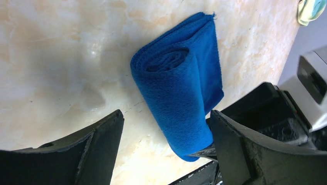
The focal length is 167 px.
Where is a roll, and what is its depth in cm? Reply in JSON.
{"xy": [179, 85], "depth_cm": 15.8}
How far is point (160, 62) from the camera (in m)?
0.17
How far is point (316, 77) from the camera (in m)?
0.15
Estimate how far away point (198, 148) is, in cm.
19.5
